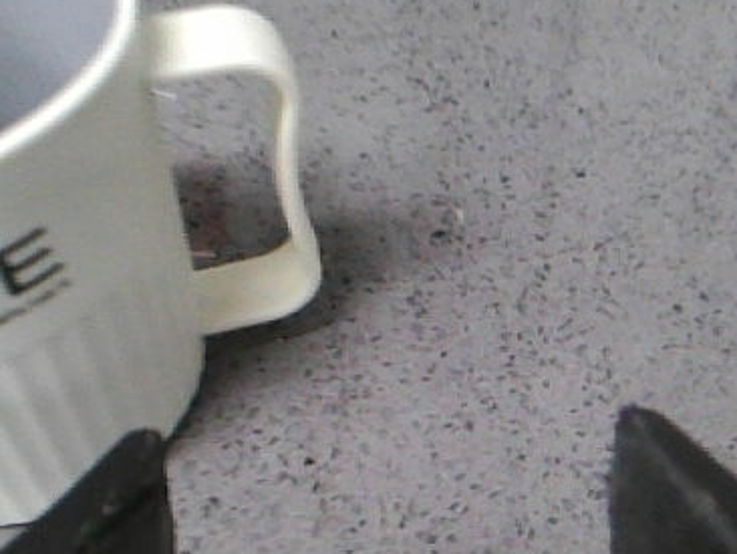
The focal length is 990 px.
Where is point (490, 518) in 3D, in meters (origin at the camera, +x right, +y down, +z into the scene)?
(0.025, 0.049, 0.204)

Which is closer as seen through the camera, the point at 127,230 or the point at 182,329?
the point at 127,230

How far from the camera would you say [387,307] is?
241mm

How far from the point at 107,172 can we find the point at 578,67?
0.593 feet

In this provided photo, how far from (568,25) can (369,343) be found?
139 mm

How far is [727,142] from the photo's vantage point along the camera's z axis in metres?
0.274

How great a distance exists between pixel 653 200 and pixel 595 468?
0.083 metres

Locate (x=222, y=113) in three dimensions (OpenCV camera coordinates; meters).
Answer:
(-0.043, -0.048, 0.290)

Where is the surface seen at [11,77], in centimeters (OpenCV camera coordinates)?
(-7.6, -4.2, 21.1)

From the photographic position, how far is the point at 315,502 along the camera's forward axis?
20.8cm

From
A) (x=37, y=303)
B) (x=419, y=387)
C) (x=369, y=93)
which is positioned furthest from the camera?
(x=369, y=93)

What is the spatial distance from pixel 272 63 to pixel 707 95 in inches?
6.39

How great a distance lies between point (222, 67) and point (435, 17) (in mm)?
162

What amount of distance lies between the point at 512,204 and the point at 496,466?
0.255 feet

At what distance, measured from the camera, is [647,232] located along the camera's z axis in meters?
0.253

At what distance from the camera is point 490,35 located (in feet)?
1.017

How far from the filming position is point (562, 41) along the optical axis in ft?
1.006

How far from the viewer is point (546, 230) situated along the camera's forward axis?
0.835ft

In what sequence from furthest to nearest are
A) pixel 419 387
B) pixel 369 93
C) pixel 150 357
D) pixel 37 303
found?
pixel 369 93, pixel 419 387, pixel 150 357, pixel 37 303

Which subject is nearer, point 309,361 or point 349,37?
point 309,361

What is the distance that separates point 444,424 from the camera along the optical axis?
0.218 meters

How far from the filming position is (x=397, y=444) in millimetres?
216

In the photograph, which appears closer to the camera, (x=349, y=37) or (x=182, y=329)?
(x=182, y=329)
